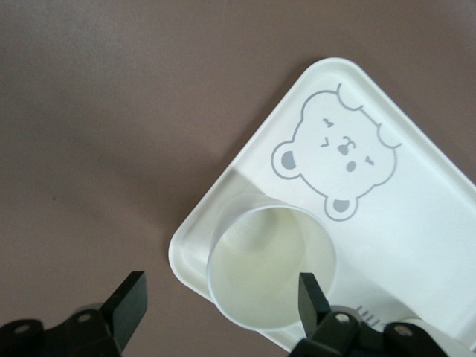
Prompt: What side-to-side motion aligns the claw with the cup? [millimeters]
Response: right by 34 millimeters

Prompt: Sideways adjustment for the white bear tray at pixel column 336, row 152? [millimeters]
Response: right by 91 millimeters

Prompt: How far past the fingertips, in the pointing direction, is the white bear tray? [millimeters]
Response: 86 millimeters

